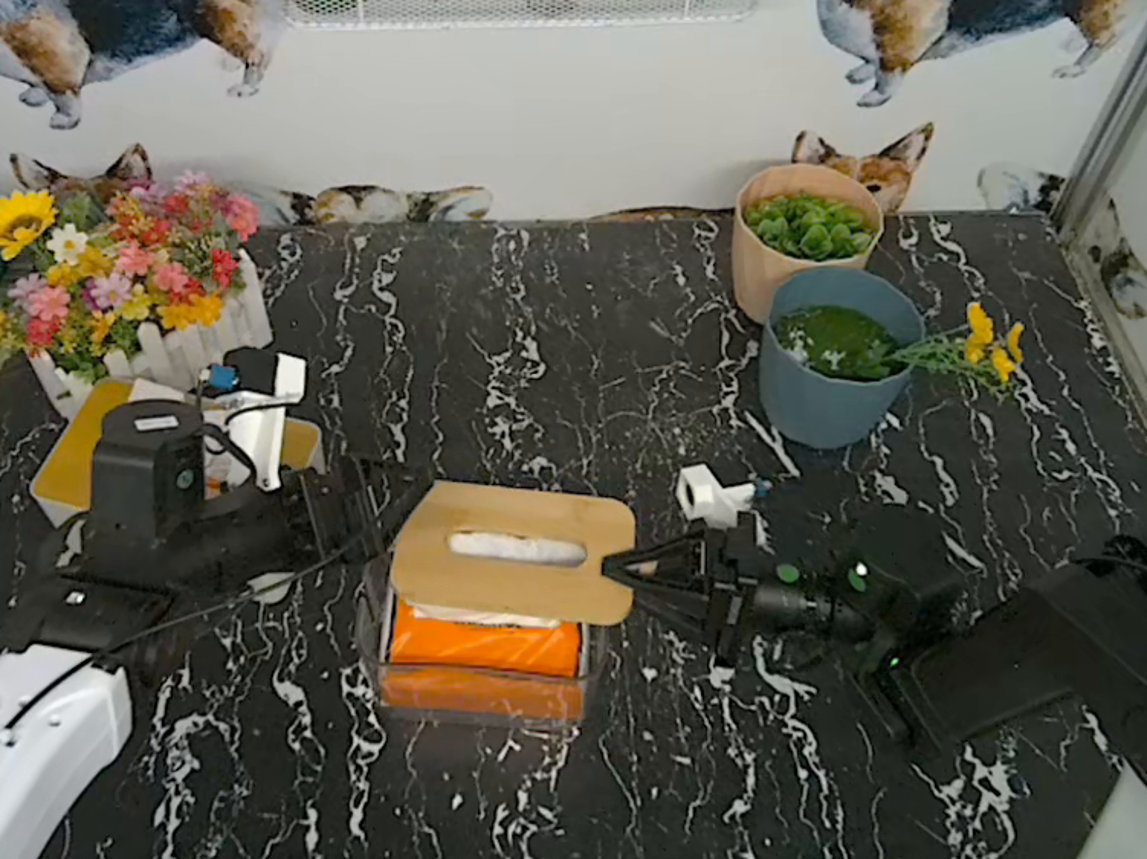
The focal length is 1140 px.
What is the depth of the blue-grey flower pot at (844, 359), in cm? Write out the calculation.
Real size: about 15.8 cm
Edges: (844, 272), (844, 446)
Size in pixels = 446 - 272 = 174 px
Depth = focal length * real size / size in pixels = 1140 * 15.8 / 174 = 103.5 cm
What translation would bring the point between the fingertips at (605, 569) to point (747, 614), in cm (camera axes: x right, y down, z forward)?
9.1, 2.0, -4.4
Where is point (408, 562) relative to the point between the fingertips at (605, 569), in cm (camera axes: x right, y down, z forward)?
-14.0, -0.5, 0.0
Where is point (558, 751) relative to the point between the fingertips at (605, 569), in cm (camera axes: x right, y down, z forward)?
-3.0, 15.5, 6.9
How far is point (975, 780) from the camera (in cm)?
86.5
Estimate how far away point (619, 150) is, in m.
1.221
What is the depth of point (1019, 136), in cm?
120.7
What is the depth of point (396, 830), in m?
0.846
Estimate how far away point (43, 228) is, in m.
0.959
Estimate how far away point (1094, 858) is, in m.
0.618
